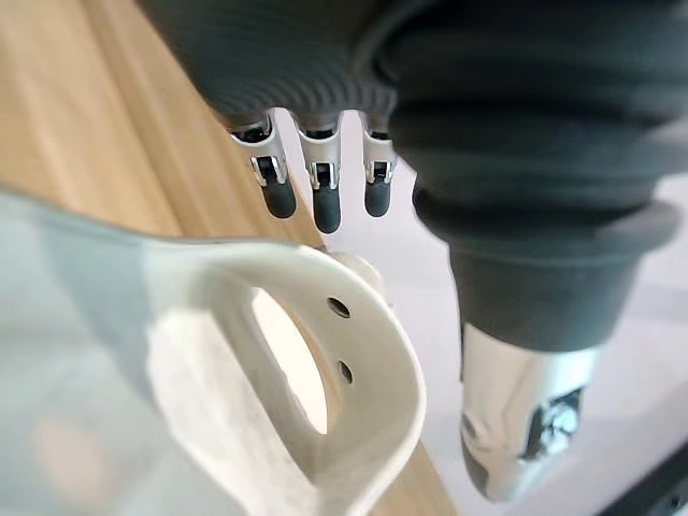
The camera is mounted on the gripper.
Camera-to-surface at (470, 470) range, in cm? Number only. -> 9.9
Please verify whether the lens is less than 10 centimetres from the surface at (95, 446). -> Yes
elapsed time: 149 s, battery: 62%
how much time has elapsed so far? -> 149 s have elapsed.
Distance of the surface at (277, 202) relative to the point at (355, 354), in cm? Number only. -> 8.7
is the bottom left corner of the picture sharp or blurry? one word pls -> blurry
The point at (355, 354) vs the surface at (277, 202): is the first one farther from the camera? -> No
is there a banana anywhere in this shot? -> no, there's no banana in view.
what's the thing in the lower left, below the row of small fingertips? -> a whitish plastic object with a slot
